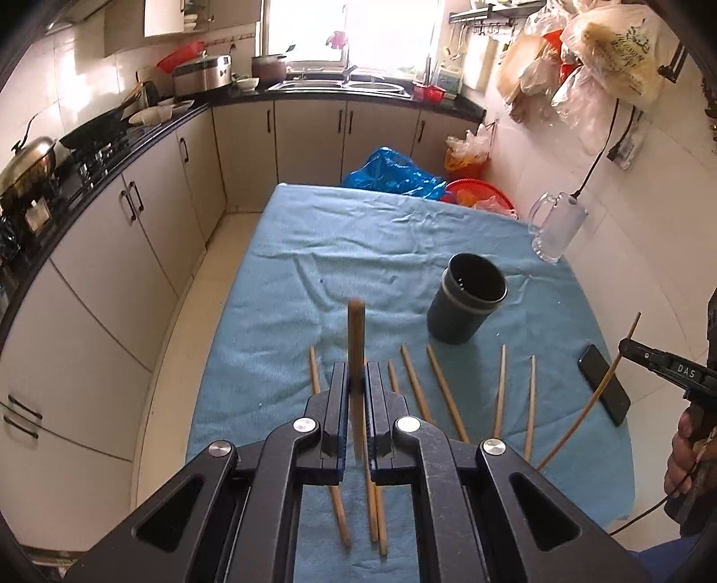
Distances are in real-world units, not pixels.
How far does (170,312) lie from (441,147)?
1.58m

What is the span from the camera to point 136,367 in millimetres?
778

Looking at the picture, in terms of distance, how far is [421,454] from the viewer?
0.209 ft

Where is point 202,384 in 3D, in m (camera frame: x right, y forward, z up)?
(-0.185, 0.283, -0.102)

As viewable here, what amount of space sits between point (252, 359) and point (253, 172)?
4.723 ft

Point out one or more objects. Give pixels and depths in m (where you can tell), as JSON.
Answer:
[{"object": "blue cloth", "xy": [314, 251], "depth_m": 0.438}, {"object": "loose chopsticks", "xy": [447, 392], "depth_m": 0.314}, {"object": "glass mug", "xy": [556, 229]}, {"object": "chopstick", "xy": [355, 332], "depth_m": 0.112}, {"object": "dark holder cup", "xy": [466, 301], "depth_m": 0.295}]

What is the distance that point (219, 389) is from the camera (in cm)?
28.4

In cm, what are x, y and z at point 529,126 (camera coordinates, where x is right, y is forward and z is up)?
(67.3, 76.0, 67.2)

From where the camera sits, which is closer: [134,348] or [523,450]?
[523,450]

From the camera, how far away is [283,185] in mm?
562

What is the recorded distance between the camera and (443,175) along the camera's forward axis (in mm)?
1410

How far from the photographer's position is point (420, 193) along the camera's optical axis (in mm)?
728

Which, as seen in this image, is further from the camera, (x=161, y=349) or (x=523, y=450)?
(x=161, y=349)

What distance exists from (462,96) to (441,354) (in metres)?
1.72

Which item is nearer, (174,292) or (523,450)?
(523,450)

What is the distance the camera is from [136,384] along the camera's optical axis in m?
0.77

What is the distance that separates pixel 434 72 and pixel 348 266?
166.9cm

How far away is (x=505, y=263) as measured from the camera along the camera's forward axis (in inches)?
19.17
